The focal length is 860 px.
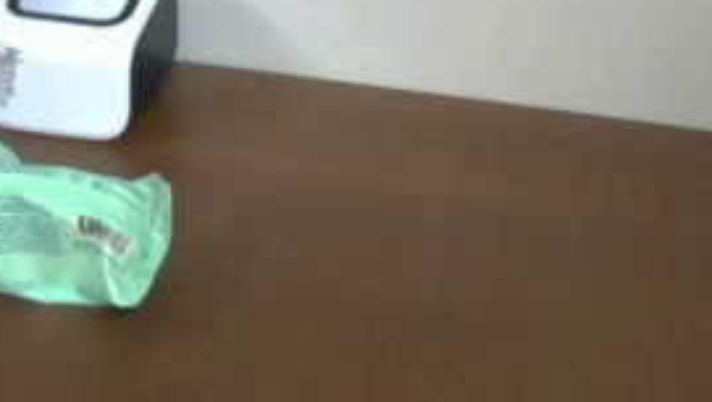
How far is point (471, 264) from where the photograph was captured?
437 mm

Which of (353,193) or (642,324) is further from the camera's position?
(353,193)

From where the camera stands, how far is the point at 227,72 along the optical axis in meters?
0.63

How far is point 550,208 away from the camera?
49.0cm

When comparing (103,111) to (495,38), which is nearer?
(103,111)

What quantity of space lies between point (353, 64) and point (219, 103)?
0.341 feet

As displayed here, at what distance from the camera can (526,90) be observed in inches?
24.07

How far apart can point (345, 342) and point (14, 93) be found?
27.0 cm

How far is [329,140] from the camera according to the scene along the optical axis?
55.1 centimetres

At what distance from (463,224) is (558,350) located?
110 millimetres

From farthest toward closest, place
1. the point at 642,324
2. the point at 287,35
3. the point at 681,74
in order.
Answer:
1. the point at 287,35
2. the point at 681,74
3. the point at 642,324

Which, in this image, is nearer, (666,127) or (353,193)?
(353,193)

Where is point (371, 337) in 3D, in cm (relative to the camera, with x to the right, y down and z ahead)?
(0.8, 6.1, 38.3)

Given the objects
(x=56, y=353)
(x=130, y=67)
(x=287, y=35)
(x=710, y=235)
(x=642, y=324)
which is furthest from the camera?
(x=287, y=35)

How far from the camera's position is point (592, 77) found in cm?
59.7

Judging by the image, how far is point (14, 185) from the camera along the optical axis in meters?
0.38

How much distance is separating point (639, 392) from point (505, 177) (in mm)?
190

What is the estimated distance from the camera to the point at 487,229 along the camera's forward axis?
1.528 ft

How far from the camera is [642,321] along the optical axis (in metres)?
0.40

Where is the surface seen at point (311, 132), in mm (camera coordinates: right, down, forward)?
(-27, -44, 557)

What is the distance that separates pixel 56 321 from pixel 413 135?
262mm

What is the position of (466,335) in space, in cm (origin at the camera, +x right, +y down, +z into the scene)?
(5.1, 6.1, 38.7)

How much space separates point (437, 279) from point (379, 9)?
0.823ft
